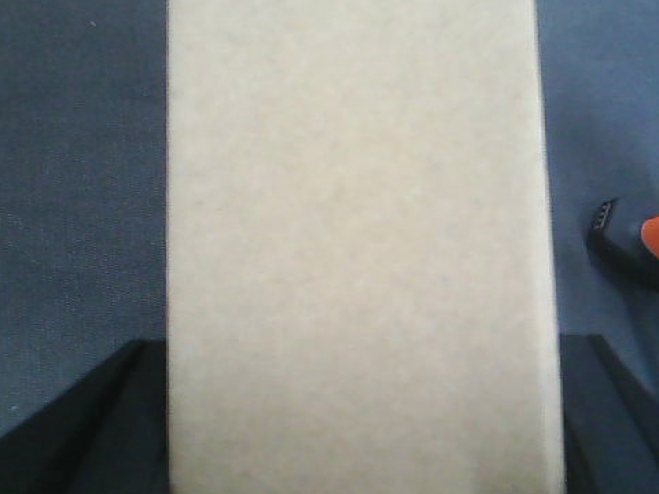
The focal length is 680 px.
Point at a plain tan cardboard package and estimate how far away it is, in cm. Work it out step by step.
Position in the image: (363, 334)
Edge pixels: (170, 220), (546, 216)
Size in the image = sqrt((546 - 170)^2 + (220 - 216)^2) = 376 px
Physical size: about 4.6 cm
Distance from the camera = focal length * physical size / size in the image = 680 * 4.6 / 376 = 8.3 cm
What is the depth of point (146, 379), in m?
0.091
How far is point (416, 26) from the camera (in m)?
0.086
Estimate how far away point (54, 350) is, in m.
0.319
